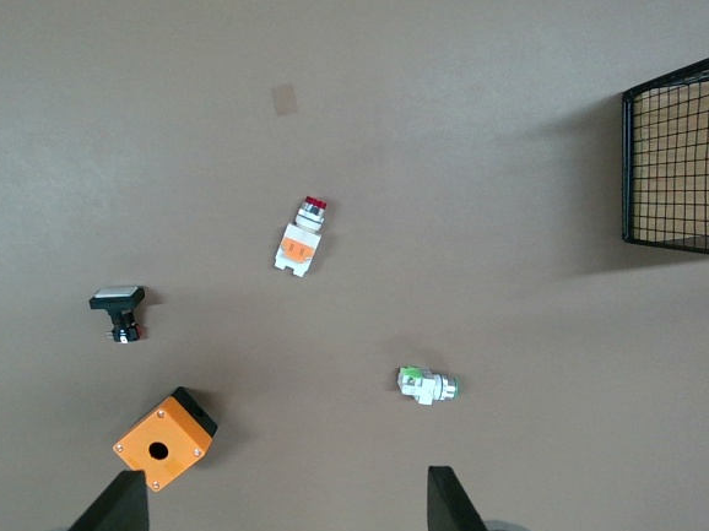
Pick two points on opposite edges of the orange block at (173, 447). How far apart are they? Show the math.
Actual span ≈ 7.3 cm
Endpoints: (146, 416), (191, 467)
Span in the image = √((191 − 146)² + (467 − 416)²) = 68 px
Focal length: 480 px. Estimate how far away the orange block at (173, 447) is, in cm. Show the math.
Distance from the camera = focal length × actual span / span in the image = 480 × 7.3 / 68 = 51.5 cm
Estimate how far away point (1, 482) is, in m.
0.596
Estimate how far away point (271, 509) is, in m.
0.593
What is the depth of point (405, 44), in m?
0.476
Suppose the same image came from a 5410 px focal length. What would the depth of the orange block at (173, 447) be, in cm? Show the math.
Distance from the camera = focal length × actual span / span in the image = 5410 × 7.3 / 68 = 580.8 cm
